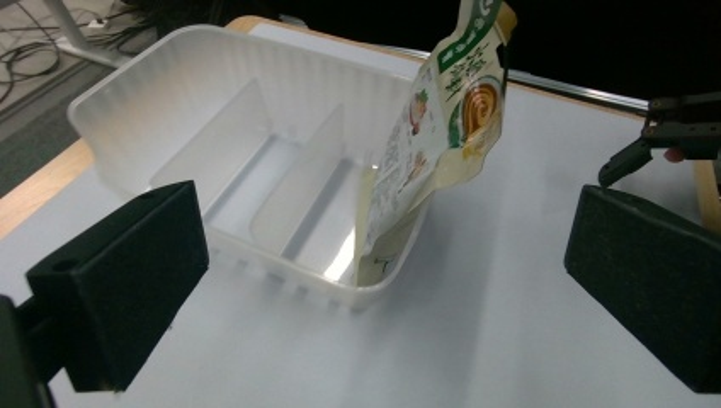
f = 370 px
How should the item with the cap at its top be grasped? It should be gripped gently around its body, so that the flexible packaging is not squeezed too hard.
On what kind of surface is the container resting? A white-covered tabletop
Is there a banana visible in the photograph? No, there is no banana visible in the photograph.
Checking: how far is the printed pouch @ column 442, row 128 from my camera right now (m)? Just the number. 0.193
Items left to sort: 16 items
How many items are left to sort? There are 16 items left to sort.
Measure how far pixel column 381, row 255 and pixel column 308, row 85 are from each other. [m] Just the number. 0.157
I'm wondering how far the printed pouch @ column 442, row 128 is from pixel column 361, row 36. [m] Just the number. 1.579
